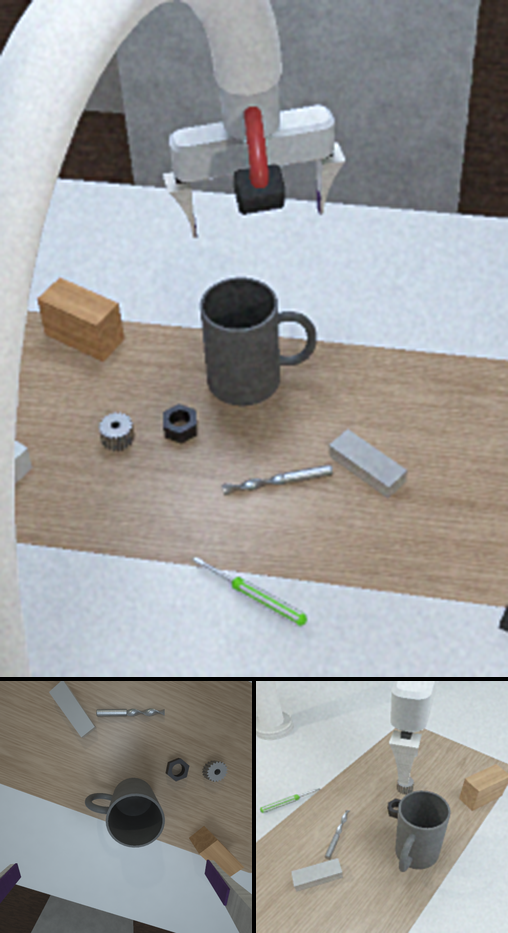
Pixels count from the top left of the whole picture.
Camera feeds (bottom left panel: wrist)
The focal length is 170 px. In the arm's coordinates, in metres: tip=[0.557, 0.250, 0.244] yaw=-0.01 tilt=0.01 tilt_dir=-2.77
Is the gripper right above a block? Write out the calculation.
Block: at (72, 709)
Spot straight below the gripper: (123, 785)
Offset right in the picture ≈ -0.070 m
Offset up in the picture ≈ 0.118 m
Picture right, in the arm's axes = (cos(yaw), sin(yaw)) = (cos(-0.01), sin(-0.01)) = (1.000, -0.010)
Picture up, in the arm's axes = (-sin(yaw), cos(yaw)) = (0.010, 1.000)
Move = offset right × picture right + offset up × picture up = -0.070 × (1.000, -0.010) + 0.118 × (0.010, 1.000) = (-0.069, 0.119) m
New position = tip + move = (0.557, 0.250) + (-0.069, 0.119) = (0.488, 0.369) m
Distance to move = √((-0.069)² + 0.119²) = 0.138 m
Lined up (within 0.02 m)? 0.138 ≥ 0.02, so no
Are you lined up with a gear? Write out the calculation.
Gear: at (211, 769)
Spot straight below the gripper: (123, 785)
Offset right in the picture ≈ 0.141 m
Offset up in the picture ≈ 0.028 m
Picture right, in the arm's axes = (cos(yaw), sin(yaw)) = (cos(-0.01), sin(-0.01)) = (1.000, -0.010)
Picture up, in the arm's axes = (-sin(yaw), cos(yaw)) = (0.010, 1.000)
Move = offset right × picture right + offset up × picture up = 0.141 × (1.000, -0.010) + 0.028 × (0.010, 1.000) = (0.141, 0.027) m
New position = tip + move = (0.557, 0.250) + (0.141, 0.027) = (0.698, 0.277) m
Distance to move = √(0.141² + 0.027²) = 0.144 m
Lined up (within 0.02 m)? 0.144 ≥ 0.02, so no
